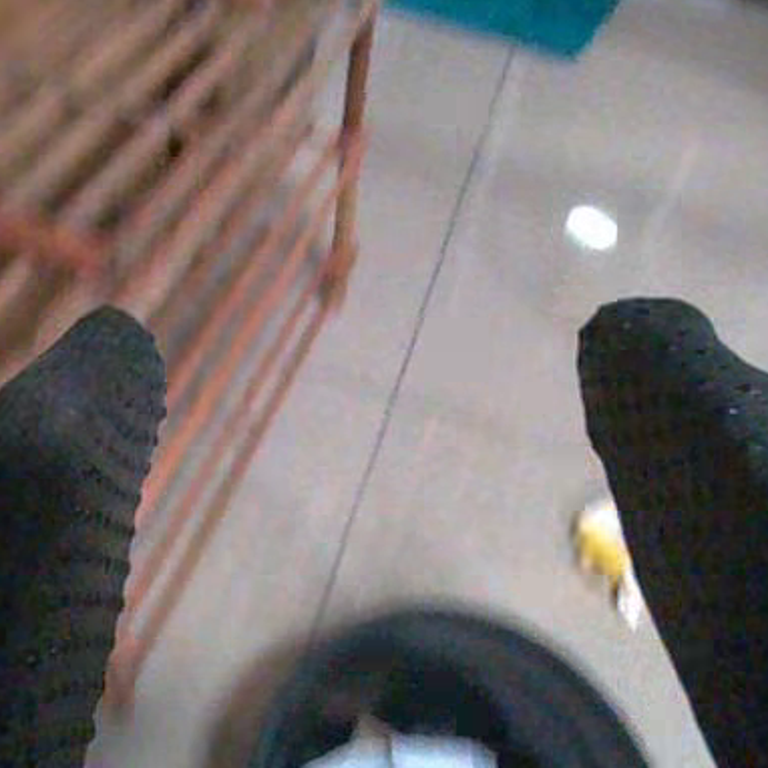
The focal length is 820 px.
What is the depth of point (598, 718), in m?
0.525
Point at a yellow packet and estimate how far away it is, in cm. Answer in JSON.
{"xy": [602, 545], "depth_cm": 78.4}
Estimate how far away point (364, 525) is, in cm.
82.2
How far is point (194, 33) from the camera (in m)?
0.665
